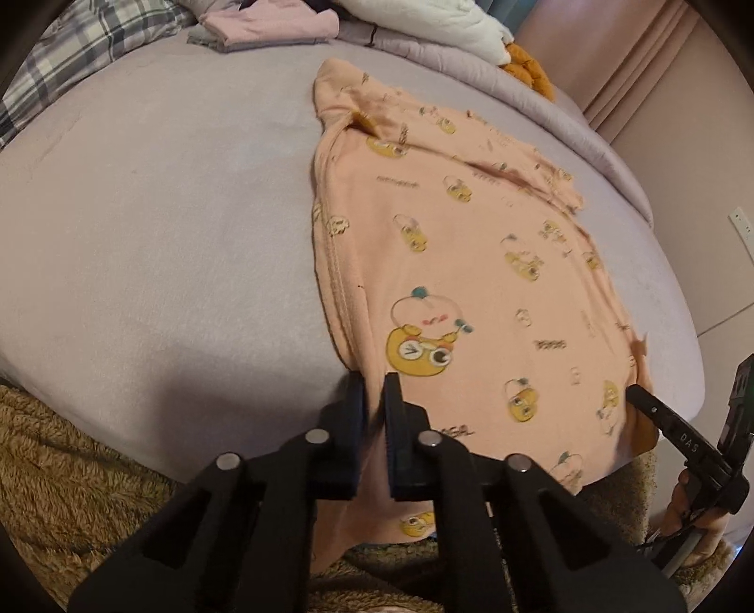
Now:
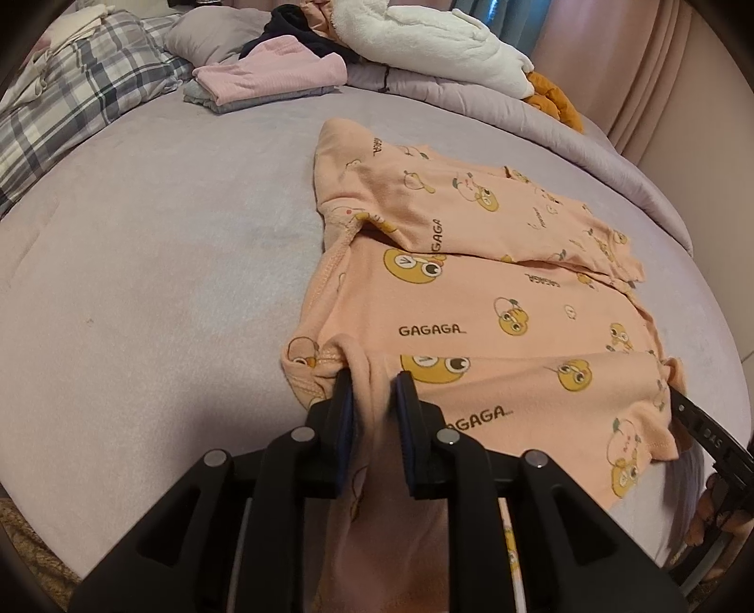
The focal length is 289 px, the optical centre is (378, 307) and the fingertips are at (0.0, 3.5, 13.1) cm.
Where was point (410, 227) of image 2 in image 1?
[385, 127]
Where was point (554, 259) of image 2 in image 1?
[496, 168]
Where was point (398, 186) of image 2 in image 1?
[379, 104]
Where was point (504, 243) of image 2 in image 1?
[455, 149]
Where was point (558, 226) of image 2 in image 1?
[505, 153]
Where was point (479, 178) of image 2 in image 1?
[442, 112]
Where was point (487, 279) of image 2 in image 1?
[440, 166]
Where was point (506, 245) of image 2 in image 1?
[457, 151]
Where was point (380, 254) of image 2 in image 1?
[364, 138]
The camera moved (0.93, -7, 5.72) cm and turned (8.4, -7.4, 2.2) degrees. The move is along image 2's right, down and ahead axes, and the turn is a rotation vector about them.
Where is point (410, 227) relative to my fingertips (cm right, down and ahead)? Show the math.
Match in image 1: (385, 127)
Lens distortion: too large to triangulate
Depth ≈ 16.1 cm
Right of the camera = (x − centre x) × depth ÷ focal length = (410 − 378) × 16.1 ÷ 289 = 1.8 cm
Down from the camera = (y − centre y) × depth ÷ focal length = (227 − 307) × 16.1 ÷ 289 = -4.5 cm
From the fingertips = (right, down, depth) − fingertips = (1.8, -4.5, 16.1) − (0.0, 3.5, 13.1) = (1.8, -8.0, 3.0) cm
Is that point where the fingertips would close? no
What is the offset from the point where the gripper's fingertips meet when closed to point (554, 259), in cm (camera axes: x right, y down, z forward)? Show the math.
Match in image 1: (496, 168)
Lens distortion: too large to triangulate
Depth ≈ 19.3 cm
Right of the camera ≈ 13.7 cm
Down from the camera ≈ -3.8 cm
From the fingertips = (right, down, depth) − fingertips = (13.7, -3.8, 19.3) − (0.0, 3.5, 13.1) = (13.7, -7.3, 6.2) cm
Is that point where the fingertips would close? no
